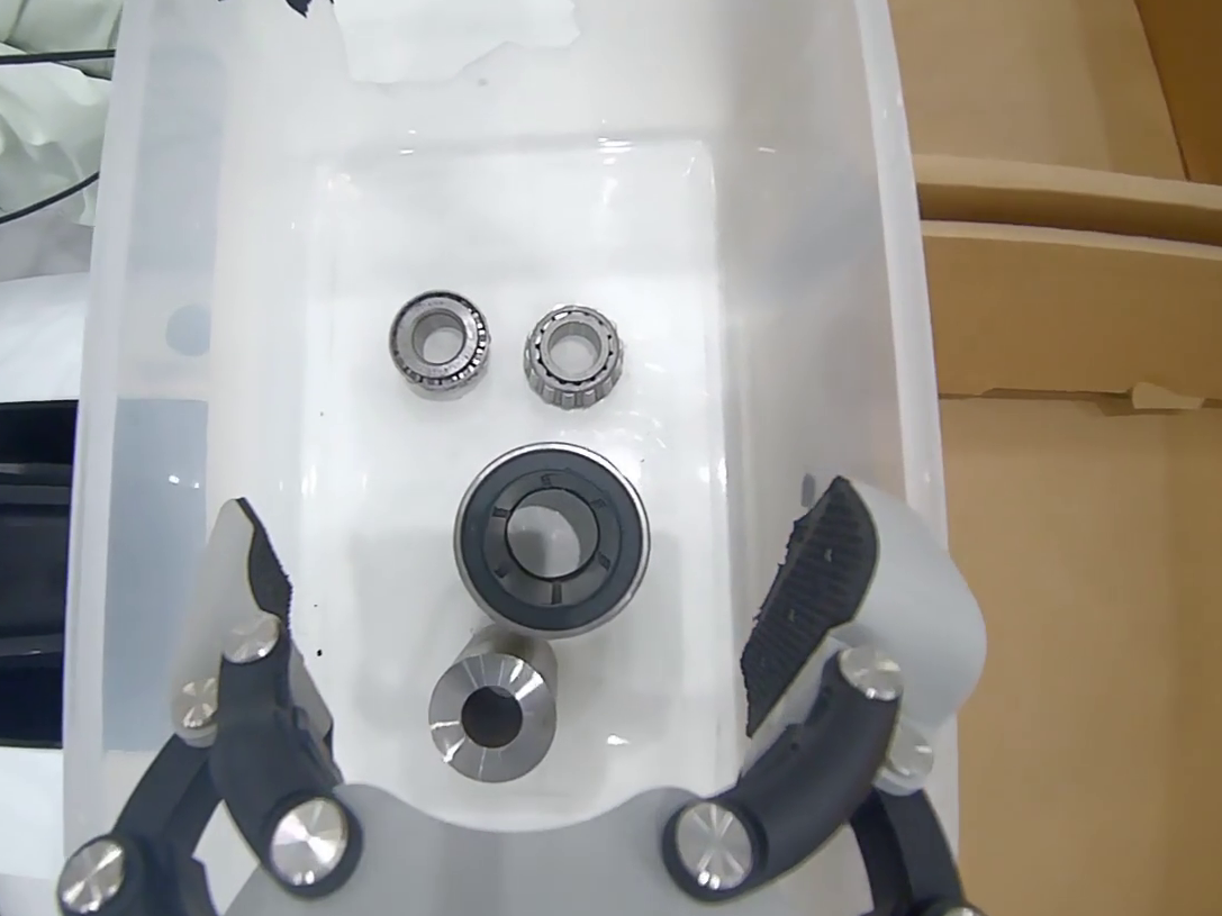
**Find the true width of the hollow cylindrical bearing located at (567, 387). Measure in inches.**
1.4 inches

